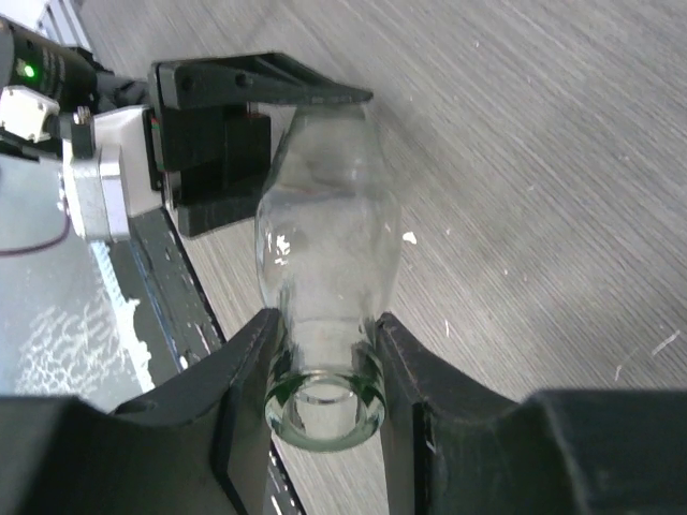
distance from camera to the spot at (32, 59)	25.0 centimetres.
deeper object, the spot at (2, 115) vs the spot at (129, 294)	The spot at (129, 294).
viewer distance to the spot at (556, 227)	26.4 centimetres.
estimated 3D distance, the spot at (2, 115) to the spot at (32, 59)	3.5 centimetres.
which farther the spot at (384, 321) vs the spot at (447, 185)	The spot at (447, 185).
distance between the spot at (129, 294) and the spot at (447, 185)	36.7 centimetres.
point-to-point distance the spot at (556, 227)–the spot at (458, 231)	5.7 centimetres.
